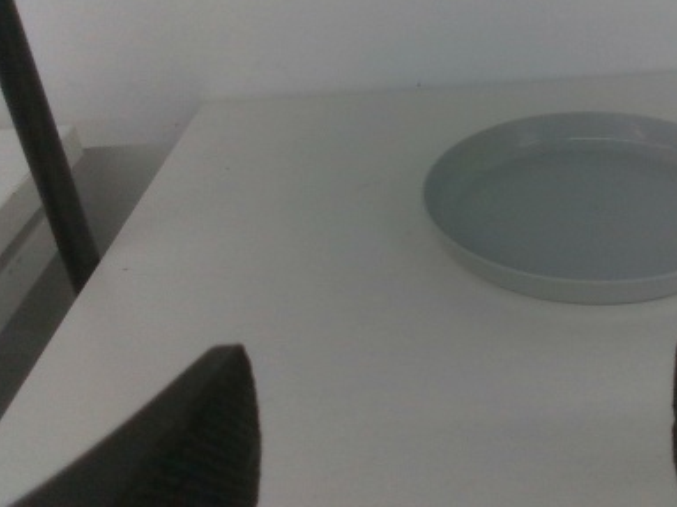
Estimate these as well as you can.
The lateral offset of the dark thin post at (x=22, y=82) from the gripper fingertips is 212 mm left.
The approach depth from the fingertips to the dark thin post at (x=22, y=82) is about 294 mm.
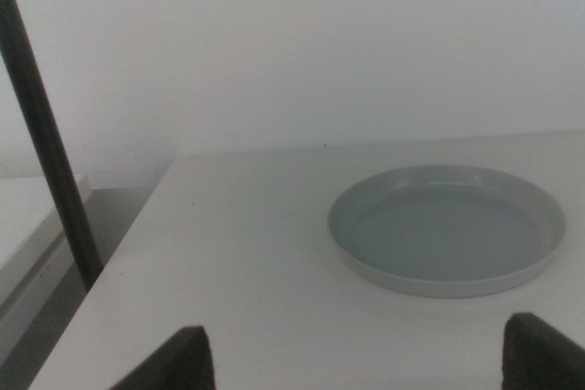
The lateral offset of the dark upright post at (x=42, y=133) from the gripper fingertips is 215 mm left.
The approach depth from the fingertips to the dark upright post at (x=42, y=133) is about 291 mm.
